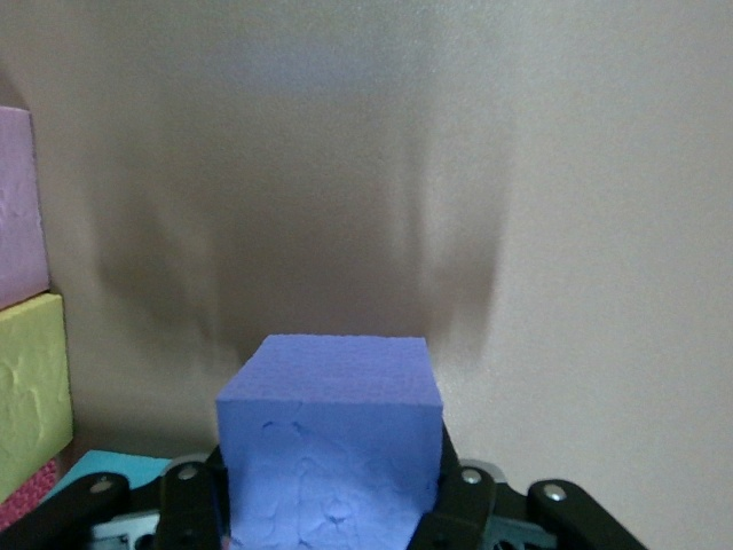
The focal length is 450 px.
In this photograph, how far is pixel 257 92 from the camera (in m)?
0.145

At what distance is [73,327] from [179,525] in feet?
0.378

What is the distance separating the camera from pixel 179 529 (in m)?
0.086

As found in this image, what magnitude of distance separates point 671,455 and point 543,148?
0.137 m

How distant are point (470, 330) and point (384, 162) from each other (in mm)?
70

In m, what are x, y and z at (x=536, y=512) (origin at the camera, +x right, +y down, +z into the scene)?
(0.039, 0.054, 0.102)

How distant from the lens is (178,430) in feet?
0.591

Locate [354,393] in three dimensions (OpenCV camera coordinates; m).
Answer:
(-0.004, 0.030, 0.117)

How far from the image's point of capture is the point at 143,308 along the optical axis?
0.166m

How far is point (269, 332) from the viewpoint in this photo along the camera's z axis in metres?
0.168

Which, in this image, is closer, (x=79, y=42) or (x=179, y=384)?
(x=79, y=42)

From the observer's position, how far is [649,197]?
153 millimetres

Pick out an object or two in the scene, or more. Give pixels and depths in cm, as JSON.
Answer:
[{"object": "purple block", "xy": [331, 442], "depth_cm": 11.4}]

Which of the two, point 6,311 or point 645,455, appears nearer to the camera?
point 6,311

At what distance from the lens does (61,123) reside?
0.487 feet

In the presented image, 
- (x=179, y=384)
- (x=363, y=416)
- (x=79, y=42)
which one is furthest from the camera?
(x=179, y=384)

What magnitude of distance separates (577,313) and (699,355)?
5.2 cm

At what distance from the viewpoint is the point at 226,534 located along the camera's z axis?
12.0cm
